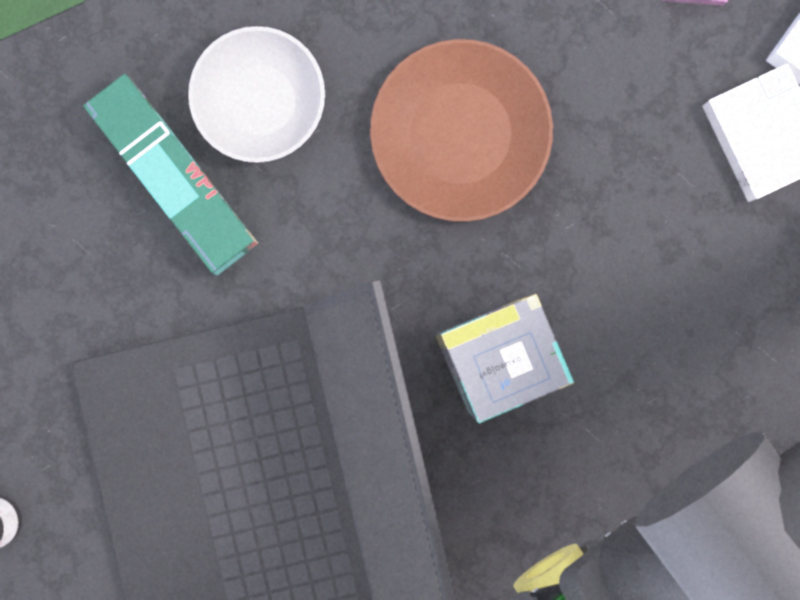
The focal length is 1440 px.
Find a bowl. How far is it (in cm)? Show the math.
Location: (256, 94)
Edge pixels: (189, 94), (324, 94)
Size in the image = 324 - 189 = 135 px
Physical size: about 11.7 cm
Depth = focal length * physical size / size in the image = 1440 * 11.7 / 135 = 124.8 cm
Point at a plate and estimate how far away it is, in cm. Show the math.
Location: (461, 130)
Edge pixels: (371, 130), (552, 130)
Size in the image = 552 - 371 = 181 px
Physical size: about 15.7 cm
Depth = focal length * physical size / size in the image = 1440 * 15.7 / 181 = 124.9 cm
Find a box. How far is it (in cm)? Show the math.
Location: (504, 358)
Edge pixels: (485, 314), (523, 403)
Size in the image = sqrt((523 - 485)^2 + (403 - 314)^2) = 97 px
Physical size: about 7.2 cm
Depth = focal length * physical size / size in the image = 1440 * 7.2 / 97 = 106.9 cm
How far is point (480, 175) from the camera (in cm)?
126.6
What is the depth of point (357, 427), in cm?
118.1
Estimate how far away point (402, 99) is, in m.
1.260
